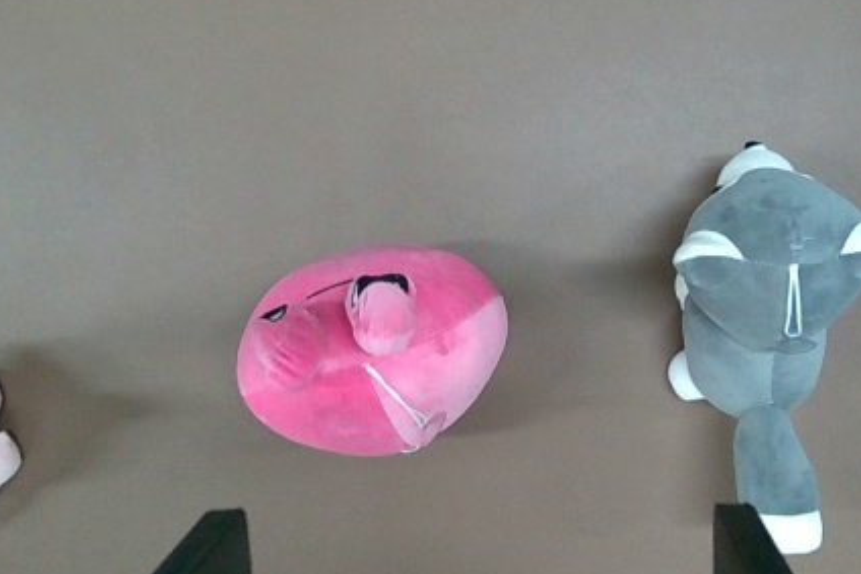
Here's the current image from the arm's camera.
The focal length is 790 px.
(1) Robot, is the toy near column 374, row 343 under 0.18 m from your finger tips? Write 1 for yes and 0 for no.
Solution: 0
